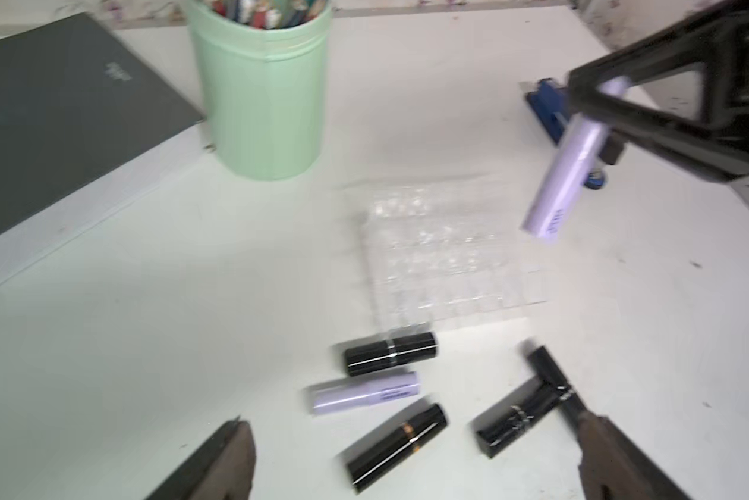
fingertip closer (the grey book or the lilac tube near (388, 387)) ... The lilac tube.
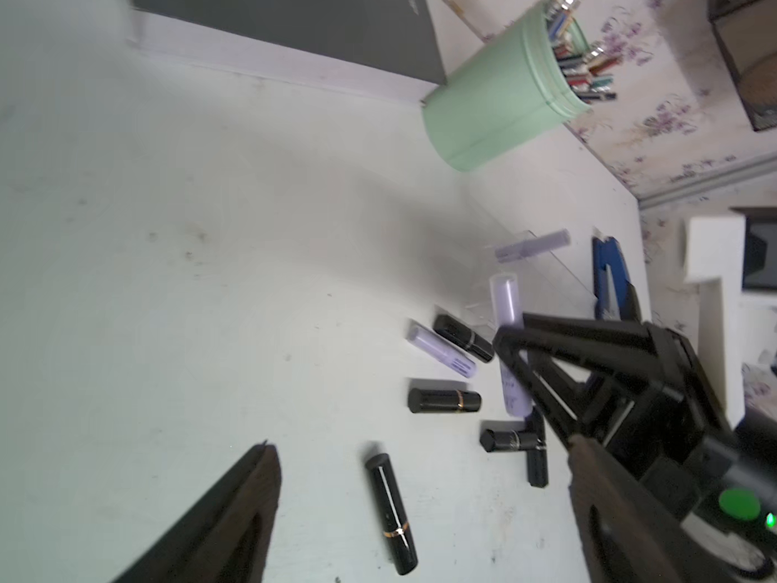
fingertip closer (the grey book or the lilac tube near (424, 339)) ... The lilac tube.
